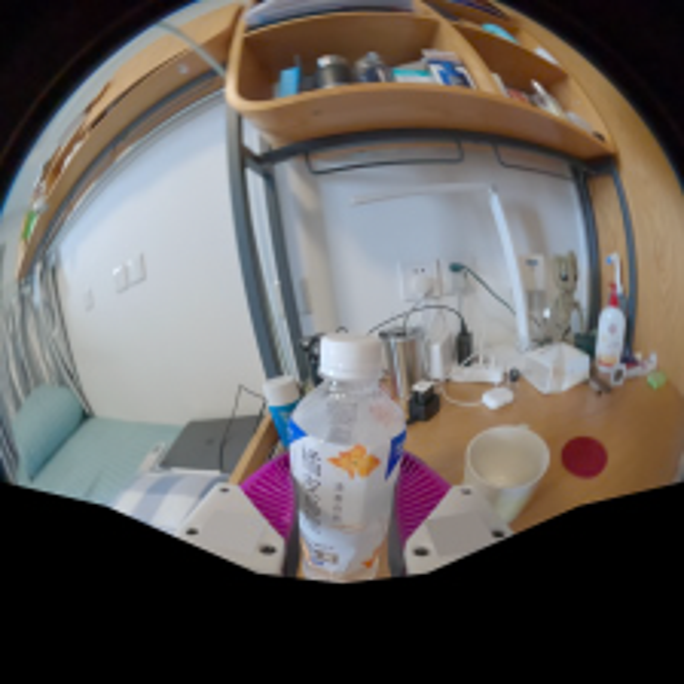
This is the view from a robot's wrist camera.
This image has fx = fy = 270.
Query: Could you work out the distance between the wooden desk @ <453, 422> and the white wall @ <154, 261> in mm? Roughly is fine.
Result: 826mm
Query: Camera distance of point <193, 331> in mm? Roughly is fine.
Result: 640mm
Query: Say the depth of the white wall @ <154, 261>. (Unit: mm) Roughly is fine.
Result: 591mm
Query: I'm trying to tell which is farther from the camera, the wooden desk @ <453, 422> or the white cup @ <505, 465>.
Result: the wooden desk
